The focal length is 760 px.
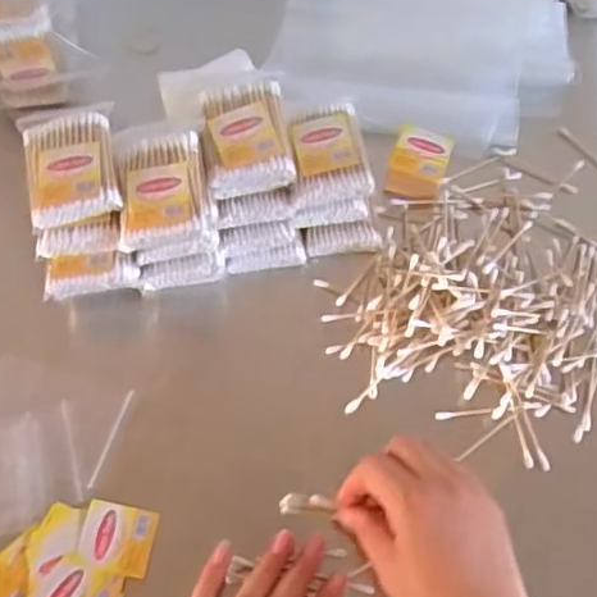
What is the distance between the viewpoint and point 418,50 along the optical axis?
2.024 ft

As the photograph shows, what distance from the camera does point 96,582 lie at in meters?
0.446

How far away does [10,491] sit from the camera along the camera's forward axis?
0.470 m

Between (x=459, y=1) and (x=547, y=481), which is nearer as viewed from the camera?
(x=547, y=481)

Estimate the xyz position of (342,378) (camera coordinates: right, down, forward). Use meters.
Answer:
(0.030, 0.054, 0.510)

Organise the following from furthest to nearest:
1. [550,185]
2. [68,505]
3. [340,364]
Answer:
[550,185] → [340,364] → [68,505]

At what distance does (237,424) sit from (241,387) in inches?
1.00

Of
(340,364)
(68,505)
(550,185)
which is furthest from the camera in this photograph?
(550,185)

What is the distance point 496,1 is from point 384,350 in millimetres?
333

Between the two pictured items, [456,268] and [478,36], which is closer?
[456,268]

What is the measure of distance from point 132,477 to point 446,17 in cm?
44.3

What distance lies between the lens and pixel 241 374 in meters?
0.512

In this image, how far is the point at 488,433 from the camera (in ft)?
1.623

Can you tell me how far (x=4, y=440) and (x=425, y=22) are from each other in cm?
45.7

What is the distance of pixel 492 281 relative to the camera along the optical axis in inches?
20.48

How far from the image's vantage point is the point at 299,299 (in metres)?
0.537

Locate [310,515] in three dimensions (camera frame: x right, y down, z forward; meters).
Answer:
(0.008, 0.135, 0.470)

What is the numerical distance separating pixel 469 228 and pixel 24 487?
35.2cm

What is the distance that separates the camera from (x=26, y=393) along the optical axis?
49.9 cm

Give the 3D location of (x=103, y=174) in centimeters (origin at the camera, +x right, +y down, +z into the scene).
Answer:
(-12.2, -7.7, 47.3)

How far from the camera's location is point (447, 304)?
521 mm

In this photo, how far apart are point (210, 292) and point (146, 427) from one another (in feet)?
0.371

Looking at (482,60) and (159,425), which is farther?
(482,60)
